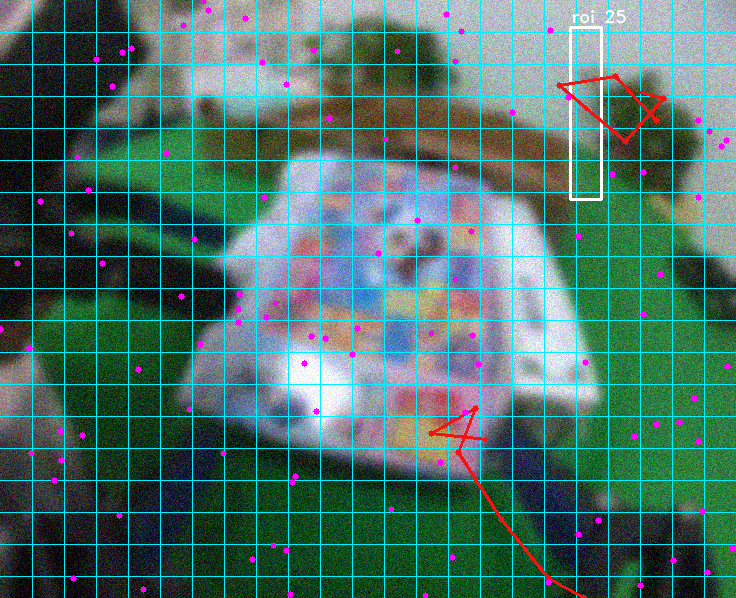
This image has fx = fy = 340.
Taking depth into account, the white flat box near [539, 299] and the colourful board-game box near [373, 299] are 8.2 centimeters apart.
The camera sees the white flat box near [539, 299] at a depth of 15.2 centimeters.
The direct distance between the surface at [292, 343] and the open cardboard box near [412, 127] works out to 59.5 centimeters.
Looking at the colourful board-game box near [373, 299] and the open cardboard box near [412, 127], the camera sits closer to the colourful board-game box.
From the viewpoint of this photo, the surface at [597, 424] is 18.3 centimeters away.
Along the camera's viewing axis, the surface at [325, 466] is 15.4 centimeters out.
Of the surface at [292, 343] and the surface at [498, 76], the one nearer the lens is the surface at [292, 343].
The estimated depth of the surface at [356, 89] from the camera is 61.3 centimeters.
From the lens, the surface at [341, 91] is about 62.4 centimeters away.
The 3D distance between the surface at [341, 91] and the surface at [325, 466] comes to 70.5 centimeters.
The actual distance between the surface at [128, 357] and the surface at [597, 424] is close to 32.4 centimeters.
